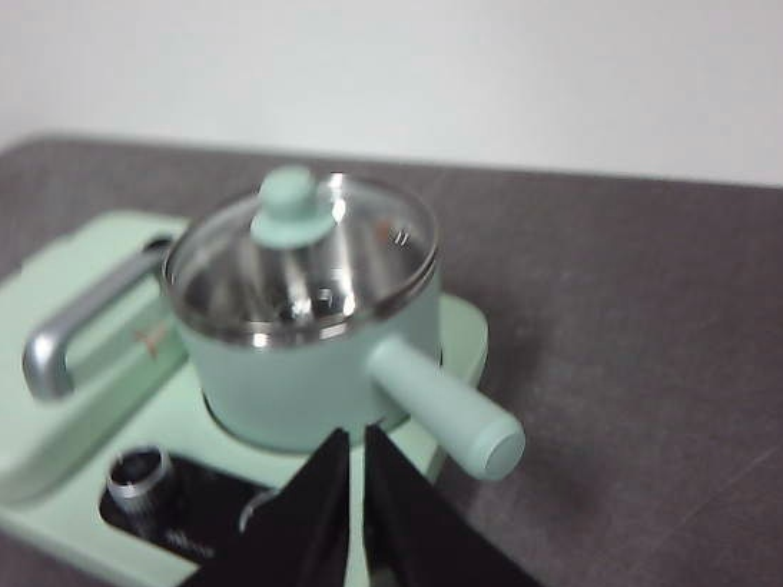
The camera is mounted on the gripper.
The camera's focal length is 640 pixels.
If the picture loses rows of pixels from its bottom, does the lid outlast the knob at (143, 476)?
yes

At the same range, which of the knob or the lid would return more points to a depth camera?
the lid

To wedge a folded napkin into the gap between the lid and the knob, which side of the knob should it go against, from the camera's view: right or left?
right

Which way, right or left in the camera view, would the knob need to slide to close the horizontal gap with the lid?
right

Claim one: the lid is bigger than the knob. Claim two: the knob is bigger than the lid. Which claim is false, claim two or claim one?
claim two

